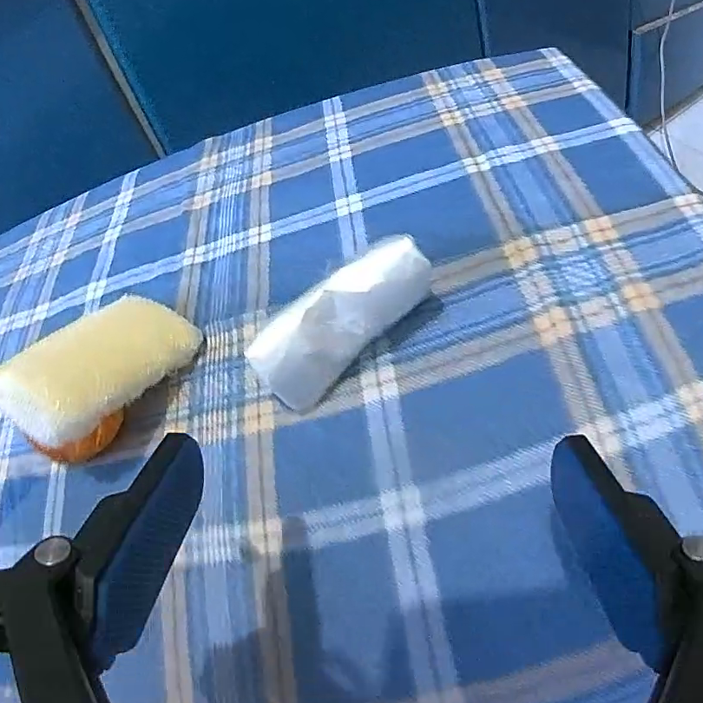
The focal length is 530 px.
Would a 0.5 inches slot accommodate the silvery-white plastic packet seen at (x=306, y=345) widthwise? No
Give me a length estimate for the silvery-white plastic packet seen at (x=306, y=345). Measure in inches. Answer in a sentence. My estimate is 2.8 inches.
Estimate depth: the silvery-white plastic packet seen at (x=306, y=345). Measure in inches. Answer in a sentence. I'd say 7.1 inches.
